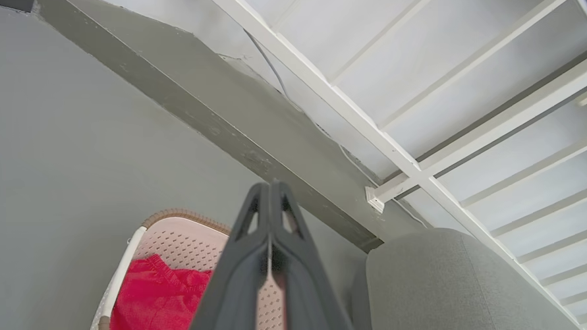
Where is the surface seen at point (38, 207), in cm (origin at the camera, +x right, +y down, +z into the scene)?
(-36.8, 6.1, 41.9)

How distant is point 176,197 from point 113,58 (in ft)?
1.088

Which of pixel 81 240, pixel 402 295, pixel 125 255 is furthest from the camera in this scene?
pixel 402 295

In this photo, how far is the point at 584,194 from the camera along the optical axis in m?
0.992

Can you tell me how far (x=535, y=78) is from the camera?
0.965 m

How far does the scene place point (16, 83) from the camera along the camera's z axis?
19.44 inches

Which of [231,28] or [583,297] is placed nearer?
[231,28]

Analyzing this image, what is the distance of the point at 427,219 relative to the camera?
1310 mm

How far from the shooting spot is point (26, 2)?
0.570 metres

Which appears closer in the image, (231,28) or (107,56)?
(107,56)

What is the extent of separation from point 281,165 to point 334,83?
0.236 m

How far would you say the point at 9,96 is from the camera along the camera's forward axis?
472 mm

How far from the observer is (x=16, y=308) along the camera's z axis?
1.121 ft

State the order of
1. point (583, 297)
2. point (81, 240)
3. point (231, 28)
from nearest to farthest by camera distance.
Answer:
point (81, 240), point (231, 28), point (583, 297)

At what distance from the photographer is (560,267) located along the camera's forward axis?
3.945ft

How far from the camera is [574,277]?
121.2cm

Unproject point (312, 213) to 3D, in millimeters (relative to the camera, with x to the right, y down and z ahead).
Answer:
(49, 133, 887)

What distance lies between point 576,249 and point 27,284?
4.974 ft

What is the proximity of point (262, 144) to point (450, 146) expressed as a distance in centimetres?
52.5

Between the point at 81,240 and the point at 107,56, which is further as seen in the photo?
the point at 107,56

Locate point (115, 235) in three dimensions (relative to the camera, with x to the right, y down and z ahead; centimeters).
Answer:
(-28.3, 11.2, 47.8)

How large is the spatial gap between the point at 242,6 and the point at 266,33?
0.077 m

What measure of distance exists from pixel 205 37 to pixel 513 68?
34.17 inches
